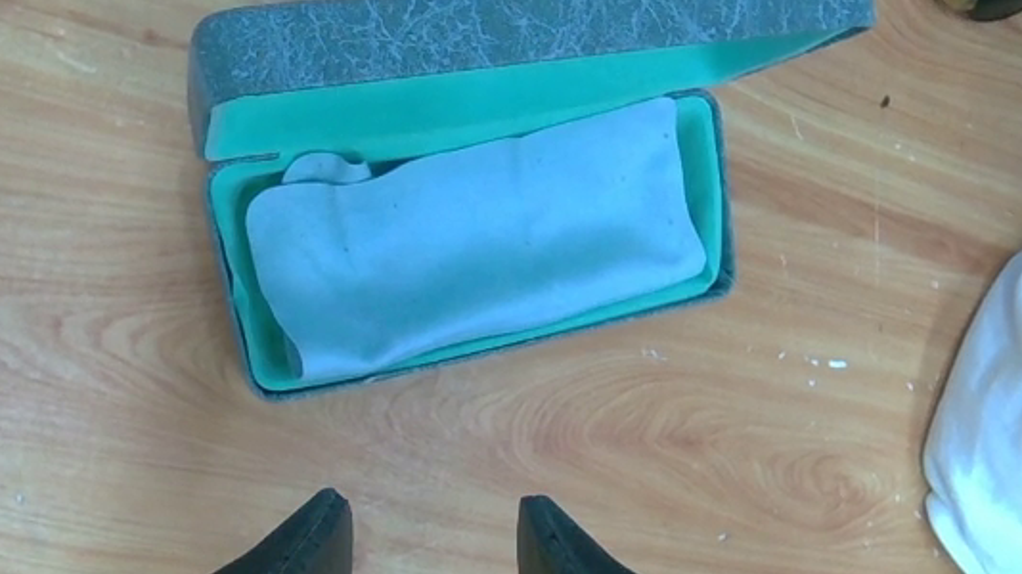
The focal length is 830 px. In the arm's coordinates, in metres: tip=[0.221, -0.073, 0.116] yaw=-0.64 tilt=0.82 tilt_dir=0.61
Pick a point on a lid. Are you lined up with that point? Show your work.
Lid: pixel (397, 73)
Where the gripper would land if lowered vertically: (318, 426)
Offset right in the image ≈ -0.002 m
Offset up in the image ≈ 0.081 m
Image right, in the arm's axes = (cos(yaw), sin(yaw)) = (cos(-0.64), sin(-0.64)) = (0.802, -0.597)
Image up, in the arm's axes = (-sin(yaw), cos(yaw)) = (0.597, 0.802)
Move = offset right * image right + offset up * image up = -0.002 * (0.802, -0.597) + 0.081 * (0.597, 0.802) = (0.047, 0.066) m
Target = tip + move = (0.221, -0.073) + (0.047, 0.066) = (0.268, -0.007) m
Length of the move = sqrt(0.047^2 + 0.066^2) = 0.081 m
Lined up (within 0.02 m)? 0.081 >= 0.02, so no
